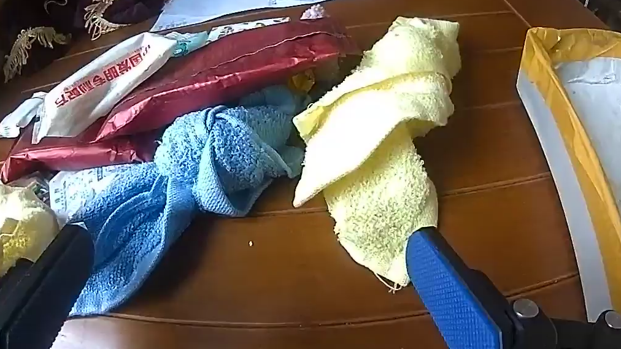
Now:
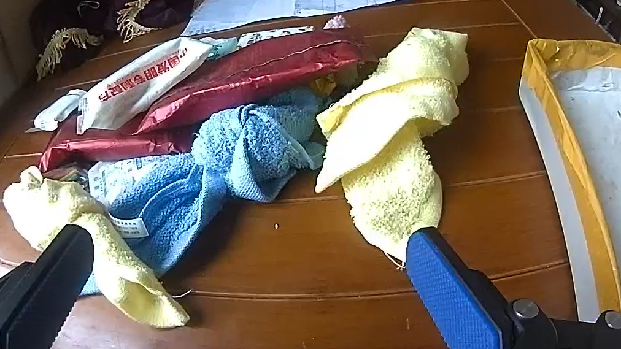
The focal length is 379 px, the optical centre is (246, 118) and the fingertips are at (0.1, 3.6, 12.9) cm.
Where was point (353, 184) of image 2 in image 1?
[336, 196]
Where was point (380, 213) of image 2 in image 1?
[368, 229]
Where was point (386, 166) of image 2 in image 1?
[374, 174]
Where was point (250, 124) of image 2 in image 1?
[217, 130]
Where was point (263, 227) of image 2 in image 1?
[236, 245]
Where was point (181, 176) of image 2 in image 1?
[144, 188]
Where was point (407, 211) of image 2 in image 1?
[399, 226]
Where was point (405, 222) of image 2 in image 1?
[397, 238]
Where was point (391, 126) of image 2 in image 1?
[380, 128]
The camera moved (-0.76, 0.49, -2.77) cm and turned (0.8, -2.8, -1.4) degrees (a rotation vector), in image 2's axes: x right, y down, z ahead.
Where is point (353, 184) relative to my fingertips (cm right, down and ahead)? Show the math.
Same point in image 1: (336, 196)
Lens distortion: small
With the camera's turn undone = (336, 196) rotated by (-0.8, 2.8, 1.4) degrees = (354, 205)
Parallax in y = 205 − 184 = 21 px
Pixels from centre = 205 − 118 = 87 px
Depth = (focal length × move down − pixels from centre × move ahead) ÷ parallax = (379 × 0.49 − 87 × (-2.77)) ÷ 21 = (185.71 − (-240.99)) ÷ 21 = 426.7 ÷ 21 = 20.3 cm
Right of the camera ≈ 5.9 cm
Down from the camera ≈ 3.7 cm
From the fingertips = (right, down, depth) − fingertips = (5.9, 3.7, 20.3) − (0.1, 3.6, 12.9) = (5.8, 0.1, 7.4) cm
Between the fingers? no
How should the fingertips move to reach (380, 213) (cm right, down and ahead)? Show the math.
Same point in image 1: (368, 229)
Lens distortion: small
With the camera's turn undone = (368, 229) rotated by (-0.8, 2.8, 1.4) degrees = (386, 240)
Parallax in y = 240 − 213 = 27 px
Pixels from centre = 240 − 118 = 122 px
Depth = (focal length × move down − pixels from centre × move ahead) ÷ parallax = (379 × 0.49 − 122 × (-2.77)) ÷ 27 = (185.71 − (-337.94)) ÷ 27 = 523.65 ÷ 27 = 19.4 cm
Right of the camera ≈ 7.4 cm
Down from the camera ≈ 5.2 cm
From the fingertips = (right, down, depth) − fingertips = (7.4, 5.2, 19.4) − (0.1, 3.6, 12.9) = (7.3, 1.6, 6.5) cm
Between the fingers? no
